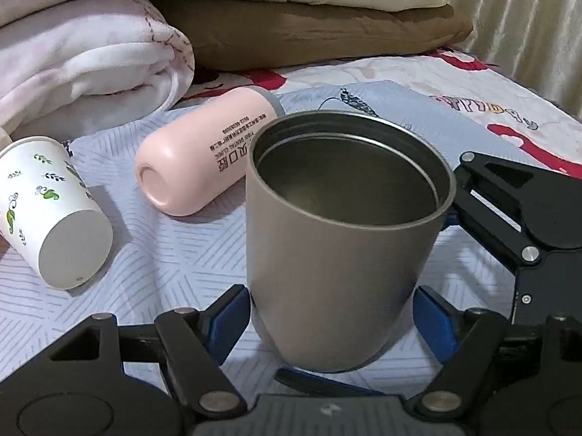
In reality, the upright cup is 63 millimeters wide.
